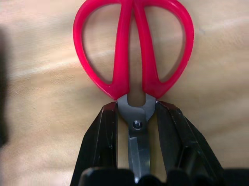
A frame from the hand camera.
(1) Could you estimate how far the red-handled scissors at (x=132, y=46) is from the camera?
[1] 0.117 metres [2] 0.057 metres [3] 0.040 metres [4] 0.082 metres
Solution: 1
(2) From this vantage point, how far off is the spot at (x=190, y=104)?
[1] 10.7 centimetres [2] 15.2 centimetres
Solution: 1
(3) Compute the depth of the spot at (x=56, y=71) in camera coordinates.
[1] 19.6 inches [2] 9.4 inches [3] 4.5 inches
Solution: 3
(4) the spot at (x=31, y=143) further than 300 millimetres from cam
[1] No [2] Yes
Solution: 1
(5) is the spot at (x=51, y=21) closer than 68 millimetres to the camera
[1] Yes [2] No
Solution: 2
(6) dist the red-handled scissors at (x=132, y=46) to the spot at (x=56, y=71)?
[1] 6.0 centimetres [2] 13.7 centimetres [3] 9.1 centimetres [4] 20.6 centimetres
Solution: 1
